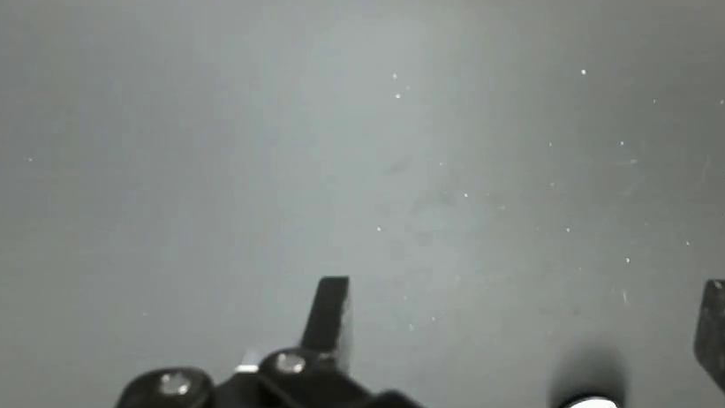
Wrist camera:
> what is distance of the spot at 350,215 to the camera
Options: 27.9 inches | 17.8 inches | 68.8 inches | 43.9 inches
17.8 inches
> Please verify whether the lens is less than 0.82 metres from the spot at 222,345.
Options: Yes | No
Yes
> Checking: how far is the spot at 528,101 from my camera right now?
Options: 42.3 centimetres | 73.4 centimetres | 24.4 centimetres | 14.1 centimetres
42.3 centimetres
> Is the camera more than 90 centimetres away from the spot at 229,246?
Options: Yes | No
No
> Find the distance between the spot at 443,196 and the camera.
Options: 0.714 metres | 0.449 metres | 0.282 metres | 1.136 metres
0.449 metres
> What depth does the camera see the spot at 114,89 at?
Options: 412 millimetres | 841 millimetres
412 millimetres
